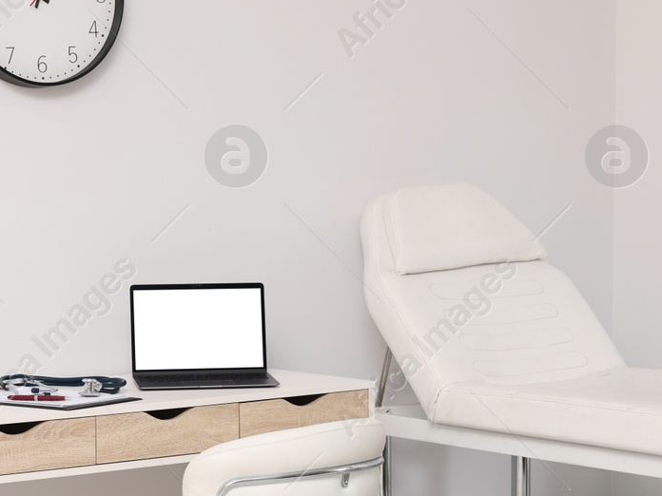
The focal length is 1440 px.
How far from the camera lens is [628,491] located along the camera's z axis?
4245 mm

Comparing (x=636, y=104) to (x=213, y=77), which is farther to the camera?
(x=636, y=104)

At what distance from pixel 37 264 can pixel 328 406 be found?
0.74 meters

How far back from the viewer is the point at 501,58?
409 centimetres

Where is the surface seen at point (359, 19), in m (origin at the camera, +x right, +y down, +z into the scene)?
(0.08, -0.60, 3.82)

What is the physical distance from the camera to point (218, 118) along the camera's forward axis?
3.58 meters

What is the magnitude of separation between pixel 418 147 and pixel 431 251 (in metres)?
0.45

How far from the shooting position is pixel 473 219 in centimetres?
369

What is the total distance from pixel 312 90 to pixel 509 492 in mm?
1305

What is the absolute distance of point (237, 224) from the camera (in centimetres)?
360

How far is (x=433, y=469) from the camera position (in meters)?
3.95

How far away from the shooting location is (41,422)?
2.76 meters

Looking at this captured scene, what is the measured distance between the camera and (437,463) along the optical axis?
3954 mm

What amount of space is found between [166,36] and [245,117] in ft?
0.92

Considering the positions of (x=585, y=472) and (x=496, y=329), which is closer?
(x=496, y=329)

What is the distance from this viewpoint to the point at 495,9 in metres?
4.07

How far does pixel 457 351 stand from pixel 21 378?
3.35 feet

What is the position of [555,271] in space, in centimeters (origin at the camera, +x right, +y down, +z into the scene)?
(60, 6, 380)

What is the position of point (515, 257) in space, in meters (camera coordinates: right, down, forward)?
(0.48, 0.03, 3.74)

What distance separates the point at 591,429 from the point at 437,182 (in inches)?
45.3

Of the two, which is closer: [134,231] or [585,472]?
[134,231]
